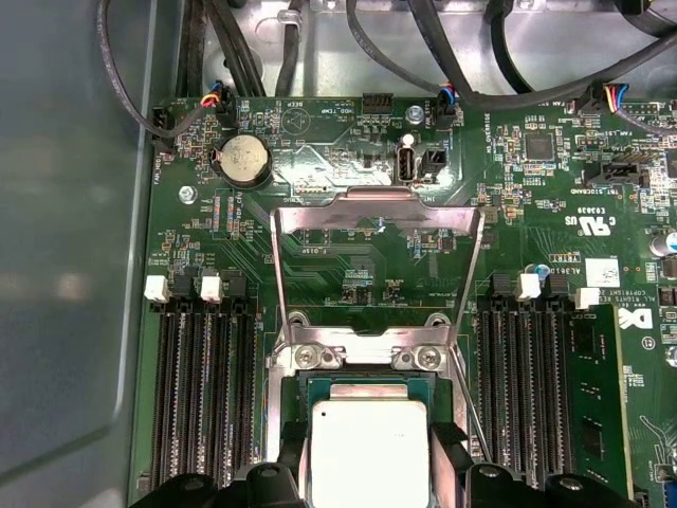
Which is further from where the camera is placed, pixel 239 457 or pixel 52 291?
pixel 239 457

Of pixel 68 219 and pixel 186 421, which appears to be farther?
pixel 186 421

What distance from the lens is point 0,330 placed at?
102mm

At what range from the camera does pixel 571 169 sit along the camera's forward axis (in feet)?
0.567

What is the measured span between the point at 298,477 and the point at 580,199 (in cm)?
15.0

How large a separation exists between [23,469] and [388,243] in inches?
5.31

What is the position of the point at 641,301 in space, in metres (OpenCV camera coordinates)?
(0.120, 0.016, 0.164)

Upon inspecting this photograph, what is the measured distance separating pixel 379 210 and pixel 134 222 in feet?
0.347

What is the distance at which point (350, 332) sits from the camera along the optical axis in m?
0.158

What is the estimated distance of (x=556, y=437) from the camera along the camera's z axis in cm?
15.4

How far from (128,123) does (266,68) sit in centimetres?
7.2

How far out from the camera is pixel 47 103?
118 mm

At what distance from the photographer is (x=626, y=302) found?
16.4cm

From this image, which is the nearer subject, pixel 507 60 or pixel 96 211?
pixel 96 211

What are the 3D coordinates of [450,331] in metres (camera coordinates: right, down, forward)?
(0.043, 0.028, 0.161)

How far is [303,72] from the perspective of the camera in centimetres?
19.8

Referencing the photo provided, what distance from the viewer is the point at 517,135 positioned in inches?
6.91

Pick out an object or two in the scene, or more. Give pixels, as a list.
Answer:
- cpu cover [376,214]
